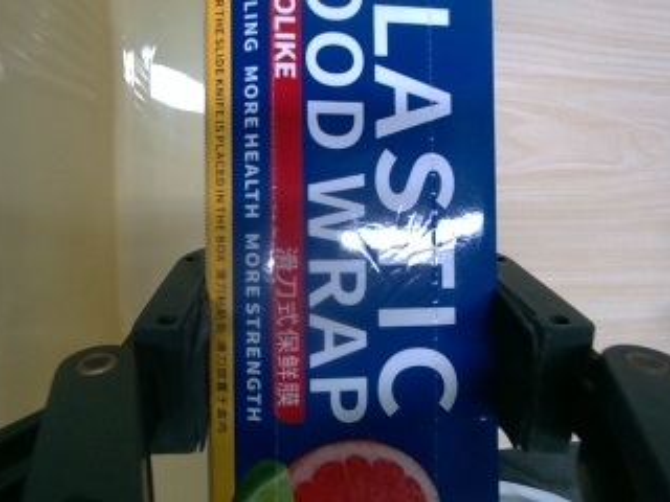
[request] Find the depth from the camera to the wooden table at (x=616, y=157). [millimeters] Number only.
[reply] 356
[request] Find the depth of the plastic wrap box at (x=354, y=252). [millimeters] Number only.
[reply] 82
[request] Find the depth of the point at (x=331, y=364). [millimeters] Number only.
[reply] 81
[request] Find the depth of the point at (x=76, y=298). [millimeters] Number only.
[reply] 204
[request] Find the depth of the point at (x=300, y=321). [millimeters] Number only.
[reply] 80
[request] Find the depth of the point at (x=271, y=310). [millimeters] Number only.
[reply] 80
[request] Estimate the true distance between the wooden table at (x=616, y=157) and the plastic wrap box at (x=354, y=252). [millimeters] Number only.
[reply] 349
